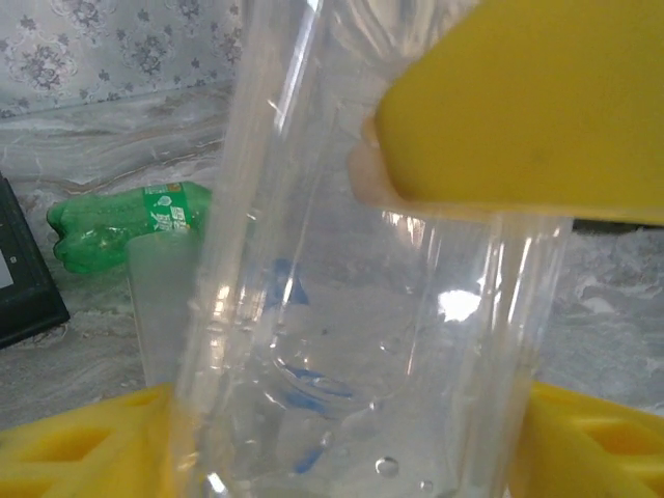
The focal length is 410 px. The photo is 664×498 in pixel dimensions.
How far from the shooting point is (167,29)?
19.66 inches

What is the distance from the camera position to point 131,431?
69mm

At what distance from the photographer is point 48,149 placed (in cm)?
41.5

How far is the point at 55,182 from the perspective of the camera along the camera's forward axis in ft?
1.28

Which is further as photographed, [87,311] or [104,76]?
[104,76]

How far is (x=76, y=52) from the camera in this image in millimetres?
458

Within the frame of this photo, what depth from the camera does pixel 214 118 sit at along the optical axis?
0.50 metres

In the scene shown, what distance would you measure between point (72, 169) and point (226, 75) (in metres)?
0.27

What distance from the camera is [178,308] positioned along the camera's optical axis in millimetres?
273

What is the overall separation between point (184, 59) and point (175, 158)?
0.593ft

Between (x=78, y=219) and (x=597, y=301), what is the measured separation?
48.4 cm

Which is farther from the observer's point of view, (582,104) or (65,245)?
(65,245)

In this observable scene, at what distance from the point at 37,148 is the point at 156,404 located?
453 millimetres

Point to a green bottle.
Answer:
(114, 223)

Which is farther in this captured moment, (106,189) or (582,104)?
(106,189)

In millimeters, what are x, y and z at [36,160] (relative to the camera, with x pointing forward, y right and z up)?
(404, -302, 90)

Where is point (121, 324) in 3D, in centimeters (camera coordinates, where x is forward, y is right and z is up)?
(31.2, -16.6, -5.8)

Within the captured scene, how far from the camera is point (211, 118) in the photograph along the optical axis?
500 mm
